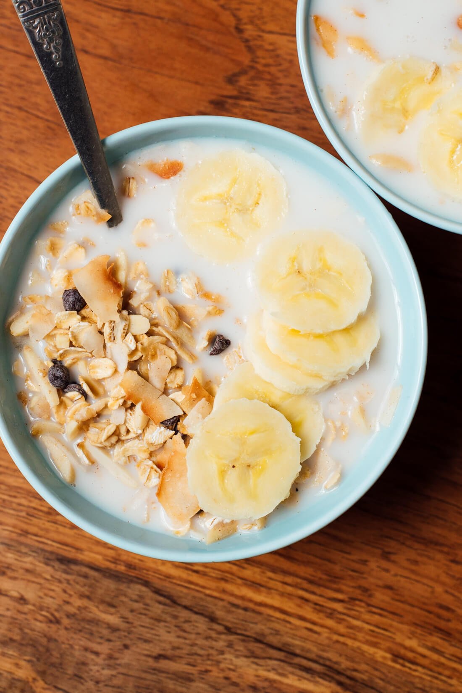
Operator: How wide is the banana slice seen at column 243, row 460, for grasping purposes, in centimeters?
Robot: 3.1 cm
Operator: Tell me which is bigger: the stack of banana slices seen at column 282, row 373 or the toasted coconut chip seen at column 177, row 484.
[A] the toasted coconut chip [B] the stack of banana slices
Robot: [B] the stack of banana slices
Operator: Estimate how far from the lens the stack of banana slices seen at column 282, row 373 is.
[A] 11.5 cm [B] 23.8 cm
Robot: [B] 23.8 cm
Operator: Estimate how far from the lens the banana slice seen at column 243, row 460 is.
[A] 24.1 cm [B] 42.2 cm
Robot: [A] 24.1 cm
